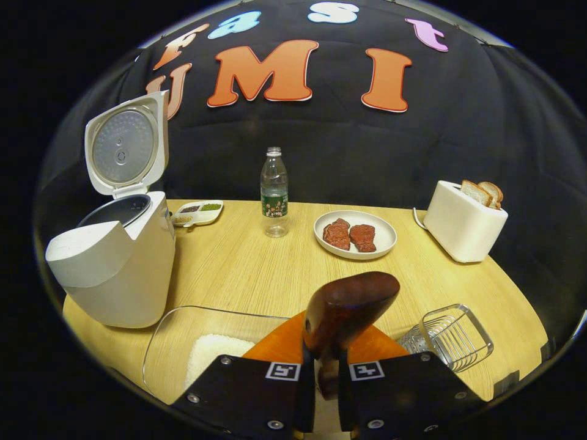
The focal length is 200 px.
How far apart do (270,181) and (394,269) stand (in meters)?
0.313

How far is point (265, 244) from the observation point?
42.4 centimetres

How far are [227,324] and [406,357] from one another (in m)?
0.243

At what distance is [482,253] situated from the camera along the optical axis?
0.281 m

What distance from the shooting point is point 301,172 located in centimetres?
62.1

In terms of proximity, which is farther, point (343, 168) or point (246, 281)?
point (343, 168)

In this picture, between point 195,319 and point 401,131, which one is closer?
point 195,319

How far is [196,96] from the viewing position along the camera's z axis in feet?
1.645

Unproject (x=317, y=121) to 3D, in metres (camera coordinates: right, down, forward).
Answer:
(0.062, -0.339, 0.527)

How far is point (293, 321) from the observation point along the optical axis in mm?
115

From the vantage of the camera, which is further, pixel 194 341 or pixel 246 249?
pixel 246 249

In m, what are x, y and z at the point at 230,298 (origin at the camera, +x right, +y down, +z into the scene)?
(-0.104, 0.139, 0.281)

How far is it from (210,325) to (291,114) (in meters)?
0.618

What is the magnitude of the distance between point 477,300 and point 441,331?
0.139 m

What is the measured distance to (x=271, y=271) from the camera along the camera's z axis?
0.342 m

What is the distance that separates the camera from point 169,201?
0.691 meters

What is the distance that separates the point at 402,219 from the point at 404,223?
34 millimetres

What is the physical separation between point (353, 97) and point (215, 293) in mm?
657

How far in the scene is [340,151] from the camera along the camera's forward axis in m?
0.567

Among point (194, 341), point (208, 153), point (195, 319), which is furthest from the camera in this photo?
point (208, 153)

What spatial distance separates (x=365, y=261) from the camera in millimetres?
356

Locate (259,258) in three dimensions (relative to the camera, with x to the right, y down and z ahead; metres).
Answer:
(-0.068, 0.085, 0.379)

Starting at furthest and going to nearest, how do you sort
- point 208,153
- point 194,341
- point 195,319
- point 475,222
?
1. point 208,153
2. point 475,222
3. point 195,319
4. point 194,341
